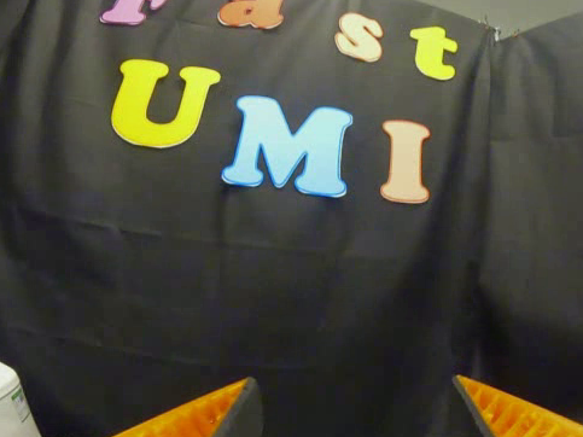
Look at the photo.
whether the point at (104, 334) is farther from the viewer than the point at (414, 234)
Write 1 for yes and 0 for no.

0

how about the point at (388, 413), is it farther than 800 mm from the camera
Write 1 for yes and 0 for no.

1

Find the depth of the point at (191, 63).

1174 mm.

Please report the distance between the lens and the point at (363, 394).

1101 mm.

Depth of the point at (491, 256) from the viewer?

1024 mm.

What distance is the point at (135, 237) from the camera at?

1026 mm.

